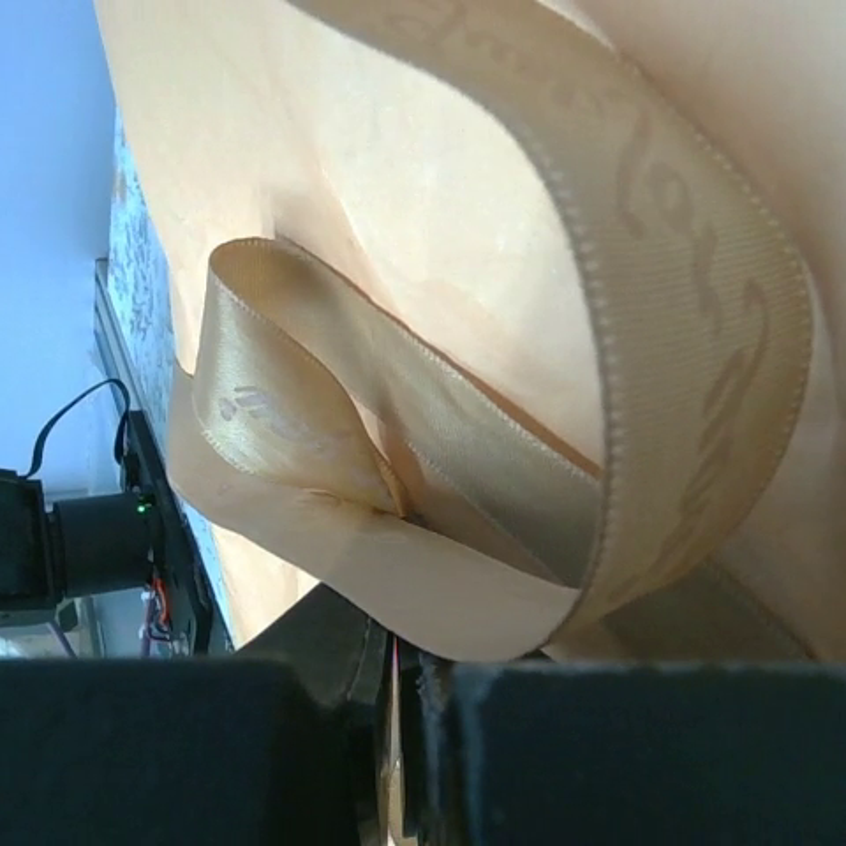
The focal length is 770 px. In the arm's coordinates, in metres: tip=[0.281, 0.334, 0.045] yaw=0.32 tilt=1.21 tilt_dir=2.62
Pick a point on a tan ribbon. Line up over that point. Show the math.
Tan ribbon: pixel (423, 503)
Going straight down, the gripper lands at: (397, 525)
Error right in the image: about 0.014 m
Error up in the image: about 0.007 m
Image right, in the arm's axes = (cos(yaw), sin(yaw)) = (cos(0.32), sin(0.32)) = (0.949, 0.315)
Image up, in the arm's axes = (-sin(yaw), cos(yaw)) = (-0.315, 0.949)
Move = error right * image right + error up * image up = 0.014 * (0.949, 0.315) + 0.007 * (-0.315, 0.949) = (0.011, 0.011) m
Goal = tip + move = (0.281, 0.334) + (0.011, 0.011) = (0.292, 0.345) m
Distance to move = sqrt(0.011^2 + 0.011^2) = 0.016 m
Lined up before the move (within 0.02 m)? 0.016 < 0.02, so yes
